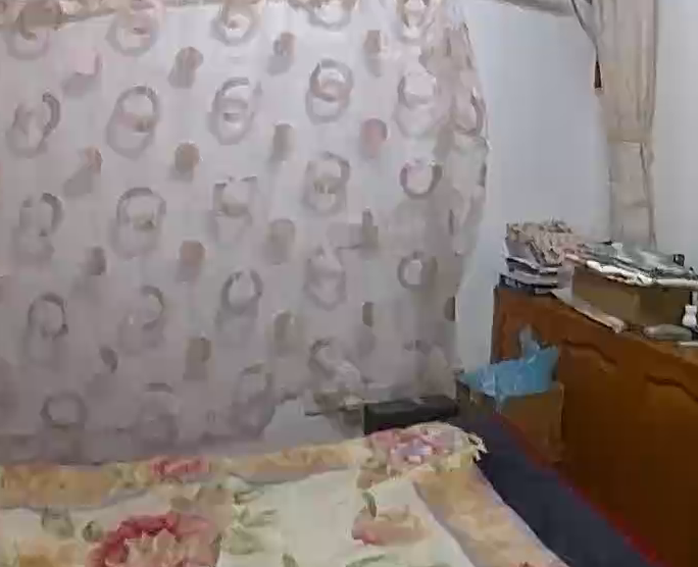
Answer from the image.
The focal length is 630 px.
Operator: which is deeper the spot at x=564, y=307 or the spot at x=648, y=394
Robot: the spot at x=564, y=307
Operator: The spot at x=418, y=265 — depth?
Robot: 2.25 m
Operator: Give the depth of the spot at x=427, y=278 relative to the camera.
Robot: 2.26 m
